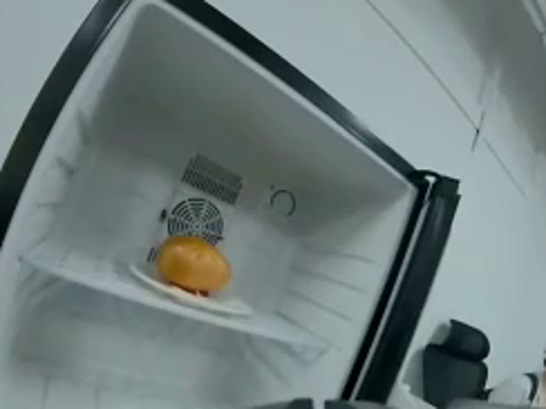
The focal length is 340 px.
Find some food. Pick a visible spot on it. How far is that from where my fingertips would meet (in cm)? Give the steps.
Where the fingertips would meet: at (344, 391), depth ≈ 11.0 cm
Food: at (193, 264), depth ≈ 36.2 cm
Forward = object depth - fingertip depth = 36.2 - 11.0 = 25.2 cm
Right of the fingertips ≈ -15.1 cm
Down from the fingertips ≈ -2.3 cm
Distance = √(forward² + right² + down²) = √(25.2² + (-15.1)² + (-2.3)²) = 29.5 cm
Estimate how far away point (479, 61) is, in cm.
166.1
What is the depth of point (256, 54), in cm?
28.3
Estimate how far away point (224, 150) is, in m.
0.485
